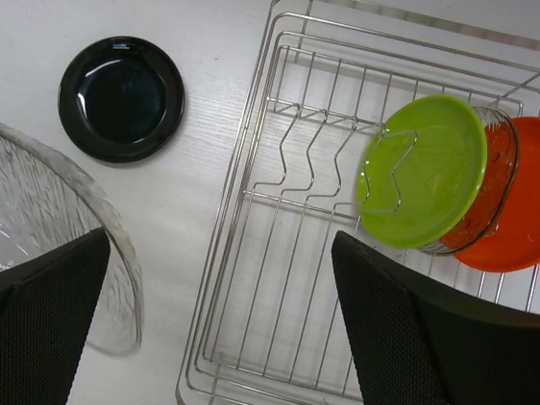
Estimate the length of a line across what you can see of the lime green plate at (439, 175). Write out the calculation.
Actual size ≈ 14.6 cm
Edges: (377, 239), (467, 104)
Apparent size = √((467 − 377)² + (239 − 104)²) = 162 px
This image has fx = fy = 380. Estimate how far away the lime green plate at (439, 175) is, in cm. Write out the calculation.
Distance from the camera = focal length × actual size / apparent size = 380 × 14.6 / 162 = 34.2 cm
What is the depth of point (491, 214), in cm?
29.6
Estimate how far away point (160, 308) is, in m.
0.446
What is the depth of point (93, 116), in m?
0.447
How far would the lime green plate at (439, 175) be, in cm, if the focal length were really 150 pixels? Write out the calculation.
Distance from the camera = focal length × actual size / apparent size = 150 × 14.6 / 162 = 13.5 cm
